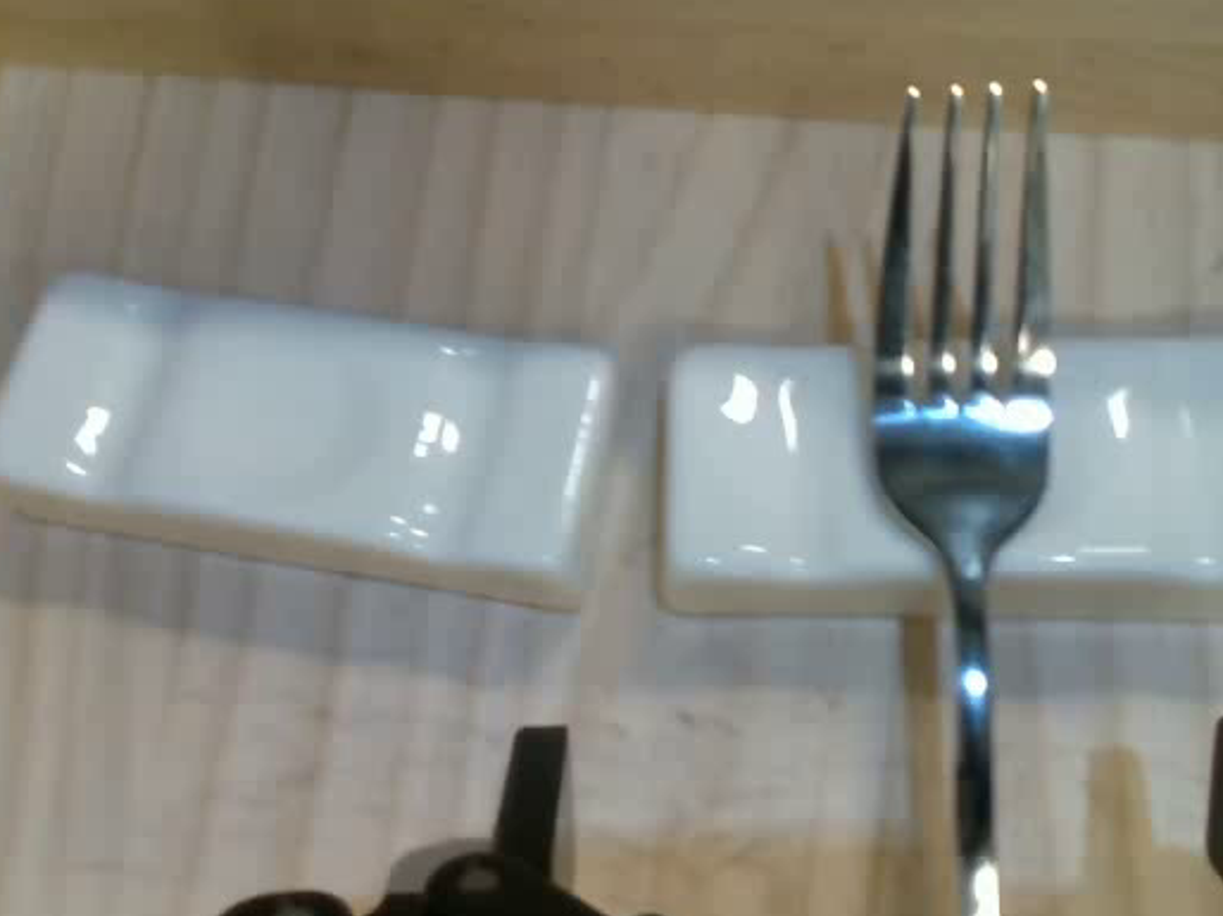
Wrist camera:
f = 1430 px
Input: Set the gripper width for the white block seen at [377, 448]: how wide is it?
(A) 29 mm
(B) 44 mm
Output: B
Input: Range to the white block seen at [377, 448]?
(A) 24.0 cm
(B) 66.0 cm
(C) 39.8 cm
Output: A
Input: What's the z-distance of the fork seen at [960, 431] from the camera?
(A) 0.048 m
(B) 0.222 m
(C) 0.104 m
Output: B
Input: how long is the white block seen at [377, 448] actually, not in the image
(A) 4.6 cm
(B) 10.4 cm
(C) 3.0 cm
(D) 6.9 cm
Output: B
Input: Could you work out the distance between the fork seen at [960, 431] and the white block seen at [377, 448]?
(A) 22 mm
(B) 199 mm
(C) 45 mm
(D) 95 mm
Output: D
